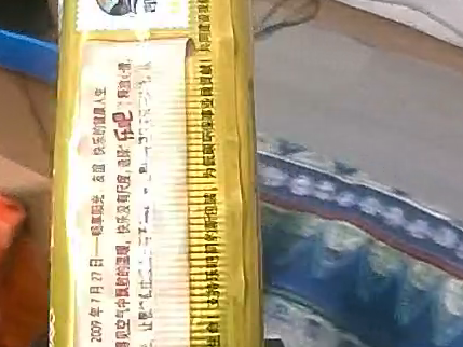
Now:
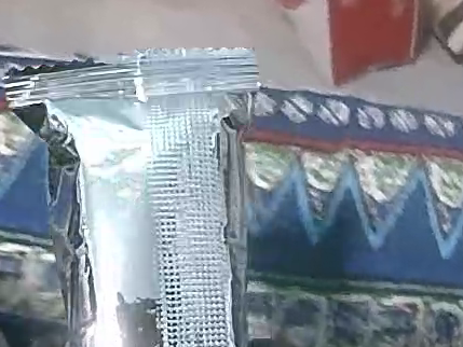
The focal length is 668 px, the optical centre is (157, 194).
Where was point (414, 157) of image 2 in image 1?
out of view
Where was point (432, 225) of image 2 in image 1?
out of view
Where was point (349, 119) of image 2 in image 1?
out of view
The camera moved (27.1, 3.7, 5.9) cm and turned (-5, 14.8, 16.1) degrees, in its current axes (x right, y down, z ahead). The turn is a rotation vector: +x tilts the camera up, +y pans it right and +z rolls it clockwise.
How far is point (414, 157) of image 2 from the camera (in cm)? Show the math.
Same point in image 1: out of view, so can't triangulate
Estimated depth: about 23.4 cm
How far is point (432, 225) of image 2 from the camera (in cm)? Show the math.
Same point in image 1: out of view, so can't triangulate
Estimated depth: about 22.8 cm
